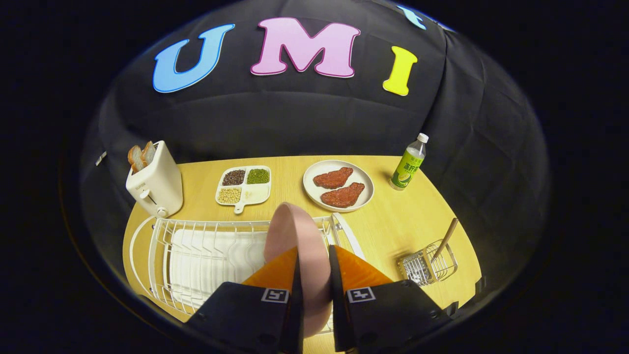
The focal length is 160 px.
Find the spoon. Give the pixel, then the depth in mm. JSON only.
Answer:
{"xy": [445, 238], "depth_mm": 214}

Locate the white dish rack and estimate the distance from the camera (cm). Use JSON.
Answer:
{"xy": [197, 255], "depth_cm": 23.5}

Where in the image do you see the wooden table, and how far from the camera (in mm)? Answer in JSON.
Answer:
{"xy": [392, 225], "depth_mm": 360}

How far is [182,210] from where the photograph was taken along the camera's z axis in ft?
1.021

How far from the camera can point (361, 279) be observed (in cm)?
8.3

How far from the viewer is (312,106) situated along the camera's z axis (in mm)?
502

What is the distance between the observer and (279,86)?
415 mm

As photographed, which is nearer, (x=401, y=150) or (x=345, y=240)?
(x=345, y=240)

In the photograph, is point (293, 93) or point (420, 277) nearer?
point (420, 277)

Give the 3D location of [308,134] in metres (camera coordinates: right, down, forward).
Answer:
(-0.036, -0.211, 0.579)

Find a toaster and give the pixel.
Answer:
[155, 182]

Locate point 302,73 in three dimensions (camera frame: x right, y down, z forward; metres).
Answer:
(-0.050, -0.406, 0.400)

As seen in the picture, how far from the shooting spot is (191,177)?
41.1cm

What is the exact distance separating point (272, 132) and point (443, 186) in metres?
0.982

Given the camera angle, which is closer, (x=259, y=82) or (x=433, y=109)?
(x=259, y=82)

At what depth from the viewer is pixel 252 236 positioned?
29.7cm

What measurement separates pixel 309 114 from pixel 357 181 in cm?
31.3

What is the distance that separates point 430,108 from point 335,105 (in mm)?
630

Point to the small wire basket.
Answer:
(426,265)

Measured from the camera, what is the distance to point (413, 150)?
0.377 m

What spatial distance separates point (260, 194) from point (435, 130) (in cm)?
97.3

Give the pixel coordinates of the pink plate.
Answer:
(295,236)

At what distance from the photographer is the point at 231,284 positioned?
63 mm
